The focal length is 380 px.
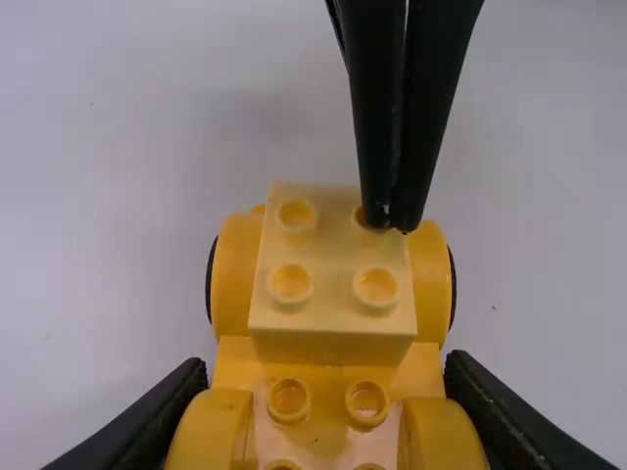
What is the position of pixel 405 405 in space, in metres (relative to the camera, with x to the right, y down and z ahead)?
(0.017, 0.033, 0.076)

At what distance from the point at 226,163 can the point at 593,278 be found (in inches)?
5.33

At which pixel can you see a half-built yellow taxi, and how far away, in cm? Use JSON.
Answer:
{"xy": [235, 285], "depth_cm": 8.4}

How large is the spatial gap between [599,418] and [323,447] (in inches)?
3.02

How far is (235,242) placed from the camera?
0.09 meters

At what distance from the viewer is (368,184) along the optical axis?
0.07 meters

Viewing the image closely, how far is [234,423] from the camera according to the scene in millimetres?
69

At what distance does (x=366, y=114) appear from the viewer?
0.201 feet

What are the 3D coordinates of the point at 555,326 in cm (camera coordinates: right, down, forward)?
(7.0, 2.6, 11.3)

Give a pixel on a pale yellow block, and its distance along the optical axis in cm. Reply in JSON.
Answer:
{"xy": [333, 328], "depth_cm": 6.9}

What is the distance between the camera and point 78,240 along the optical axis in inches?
5.01

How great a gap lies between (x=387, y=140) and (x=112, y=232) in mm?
107

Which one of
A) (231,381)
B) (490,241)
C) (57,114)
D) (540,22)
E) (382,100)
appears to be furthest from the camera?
(540,22)

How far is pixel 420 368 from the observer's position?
8.2 cm

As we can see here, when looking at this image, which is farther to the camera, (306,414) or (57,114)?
(57,114)

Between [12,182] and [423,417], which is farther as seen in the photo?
[12,182]

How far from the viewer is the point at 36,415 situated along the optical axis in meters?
0.10

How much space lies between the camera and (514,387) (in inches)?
4.04

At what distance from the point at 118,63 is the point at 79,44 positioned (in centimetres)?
3.1
